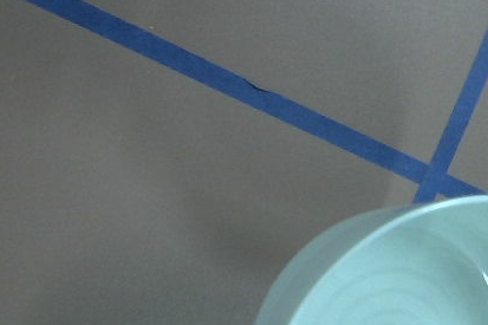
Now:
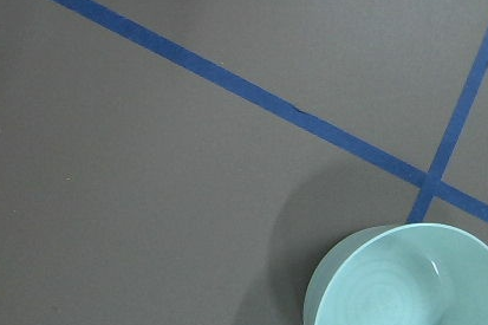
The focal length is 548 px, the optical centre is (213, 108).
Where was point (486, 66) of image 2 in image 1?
out of view
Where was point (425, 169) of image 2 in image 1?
[427, 160]
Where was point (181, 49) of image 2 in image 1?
[94, 9]
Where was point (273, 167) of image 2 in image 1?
[224, 162]
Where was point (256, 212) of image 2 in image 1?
[203, 220]
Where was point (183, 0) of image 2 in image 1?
out of view
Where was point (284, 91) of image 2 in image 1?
[236, 62]
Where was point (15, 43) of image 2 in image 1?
out of view
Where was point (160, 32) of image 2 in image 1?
out of view
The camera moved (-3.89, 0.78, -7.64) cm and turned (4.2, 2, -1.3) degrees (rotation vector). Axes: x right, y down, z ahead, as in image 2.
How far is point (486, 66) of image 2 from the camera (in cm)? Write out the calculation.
In image 1: out of view, so can't triangulate
Estimated depth ≈ 33.7 cm
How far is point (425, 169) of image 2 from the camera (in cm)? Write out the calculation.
In image 1: (427, 160)
Lens distortion: small
Corrected for the turn = (427, 160) rotated by (-4.2, -2, 1.3) degrees = (406, 205)
Shift in y = 205 − 169 = 36 px
Pixels from centre = 205 − 108 = 97 px
Depth = (focal length × move down − pixels from centre × move ahead) / shift = (548 × 0.78 − 97 × (-7.64)) / 36 = (427.44 − (-741.08)) / 36 = 1168.52 / 36 = 32.5 cm
